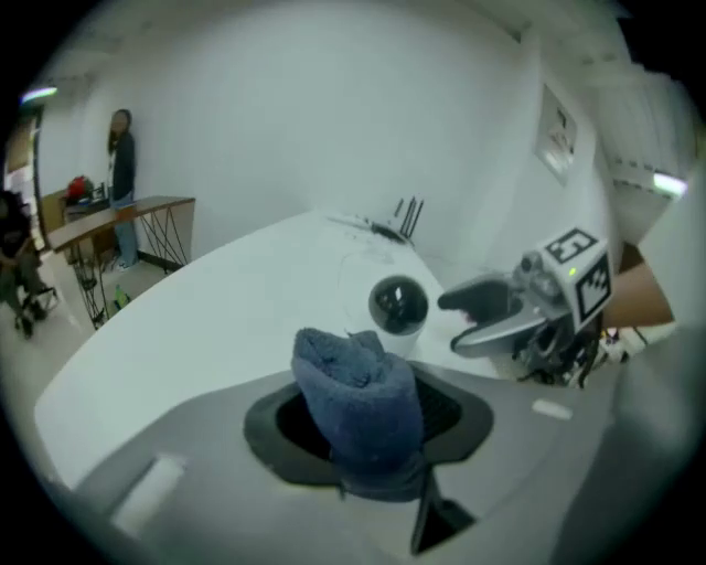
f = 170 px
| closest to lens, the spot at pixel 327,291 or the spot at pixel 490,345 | The spot at pixel 490,345. |
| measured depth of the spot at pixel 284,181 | 859 millimeters. |
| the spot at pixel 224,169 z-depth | 782 millimeters. |
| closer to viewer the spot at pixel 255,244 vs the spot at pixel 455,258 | The spot at pixel 255,244. |
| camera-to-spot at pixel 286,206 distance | 932 millimeters. |
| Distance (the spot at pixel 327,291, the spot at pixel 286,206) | 876 millimeters. |
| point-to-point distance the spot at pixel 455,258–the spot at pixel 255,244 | 1121 millimeters. |
